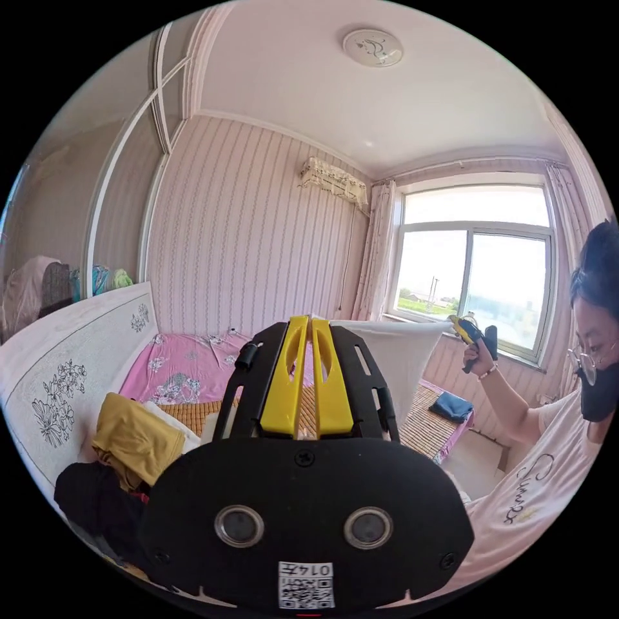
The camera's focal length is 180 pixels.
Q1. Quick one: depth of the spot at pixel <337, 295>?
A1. Its depth is about 257.4 centimetres.

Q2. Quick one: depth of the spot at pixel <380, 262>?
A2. Its depth is about 233.4 centimetres.

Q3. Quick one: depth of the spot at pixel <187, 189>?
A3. Its depth is about 130.5 centimetres.

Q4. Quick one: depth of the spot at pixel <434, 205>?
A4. Its depth is about 190.2 centimetres.

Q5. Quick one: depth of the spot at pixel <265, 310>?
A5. Its depth is about 207.7 centimetres.

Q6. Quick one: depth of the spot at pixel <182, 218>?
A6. Its depth is about 137.3 centimetres.

